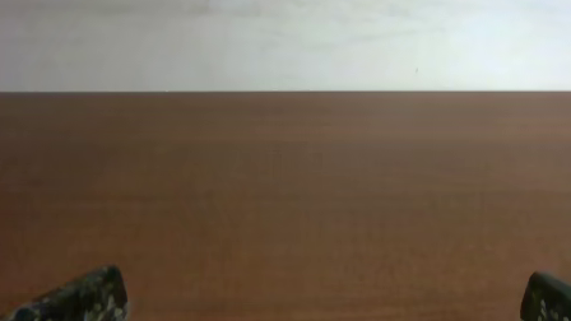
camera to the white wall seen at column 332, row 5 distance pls Roughly 55.6 centimetres from the viewpoint.
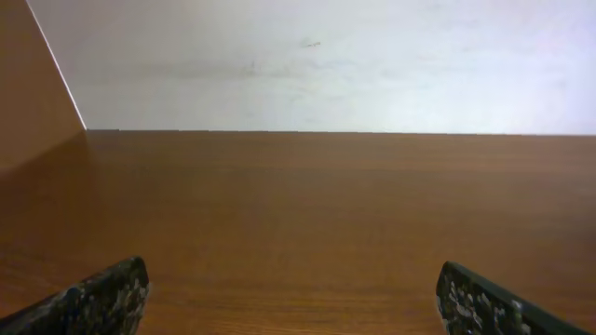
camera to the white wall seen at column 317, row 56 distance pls Roughly 55.8 centimetres from the viewpoint.
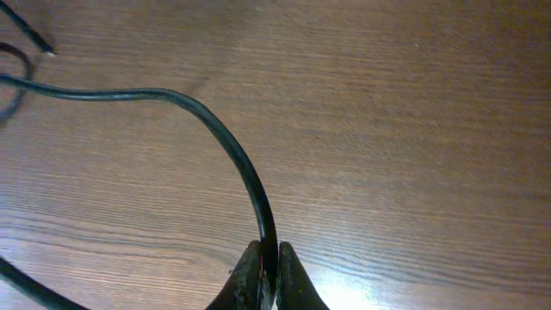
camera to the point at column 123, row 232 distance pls Roughly 26.3 centimetres from the viewpoint.
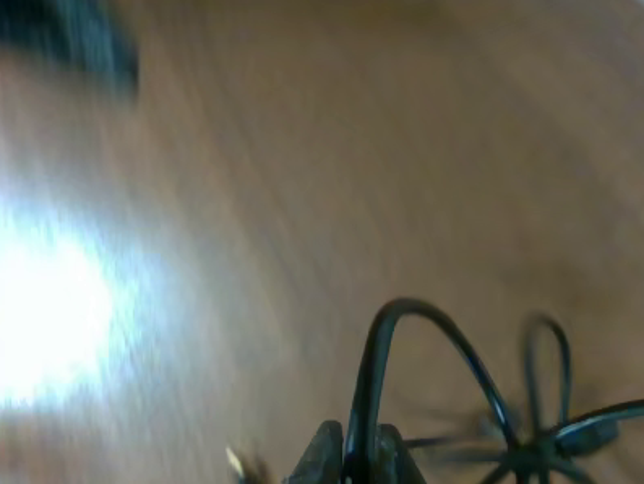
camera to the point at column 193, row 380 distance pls Roughly 42.1 centimetres from the viewpoint.
